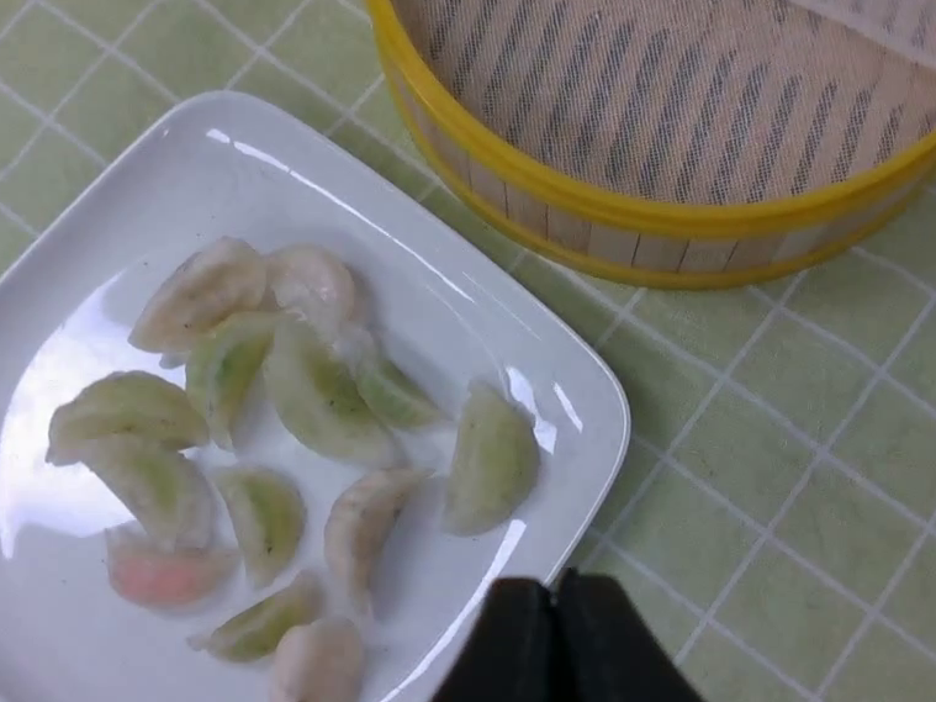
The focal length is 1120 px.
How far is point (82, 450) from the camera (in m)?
0.417
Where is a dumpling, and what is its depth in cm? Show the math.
Position in the image: (215, 286)
Endpoints: (130, 342), (261, 257)
Size in the image = √((261 - 130)² + (342 - 257)²) = 156 px
Physical size ≈ 6.0 cm
Depth = focal length · physical size / size in the image = 1120 · 6.0 / 156 = 43.1 cm
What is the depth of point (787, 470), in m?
0.435
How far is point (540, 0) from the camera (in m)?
0.456
